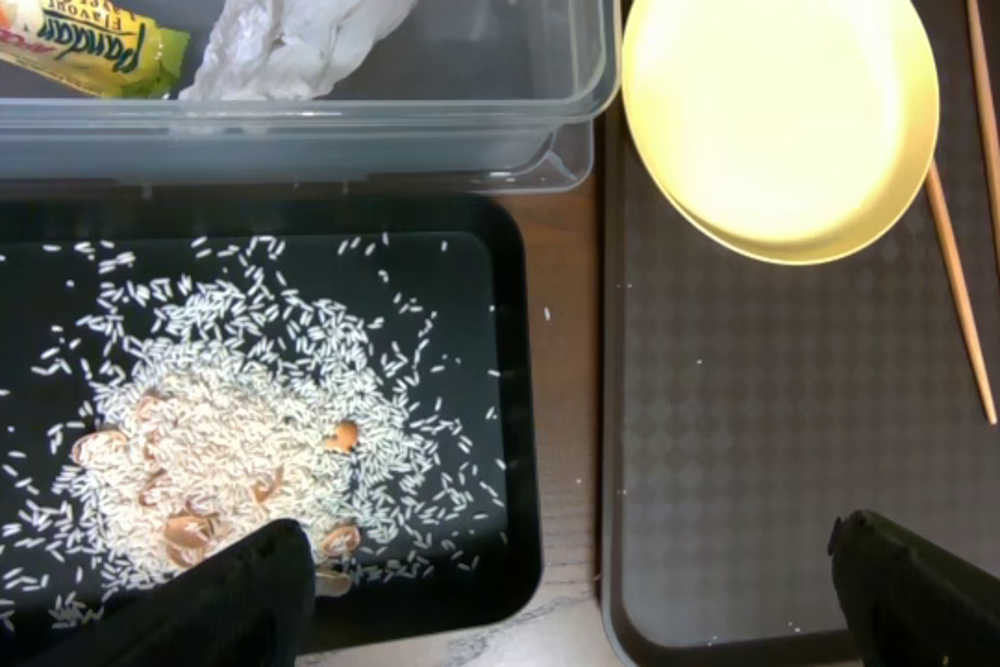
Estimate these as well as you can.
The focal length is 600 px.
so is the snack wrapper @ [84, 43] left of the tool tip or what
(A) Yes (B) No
A
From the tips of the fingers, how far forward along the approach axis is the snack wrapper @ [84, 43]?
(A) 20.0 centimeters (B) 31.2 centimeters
A
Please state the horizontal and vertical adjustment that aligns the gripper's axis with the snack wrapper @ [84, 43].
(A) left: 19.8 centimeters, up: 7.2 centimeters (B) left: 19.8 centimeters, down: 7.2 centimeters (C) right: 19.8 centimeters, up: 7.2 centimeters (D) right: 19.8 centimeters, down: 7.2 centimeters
A
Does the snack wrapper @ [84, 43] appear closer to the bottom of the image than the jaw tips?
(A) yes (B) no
B
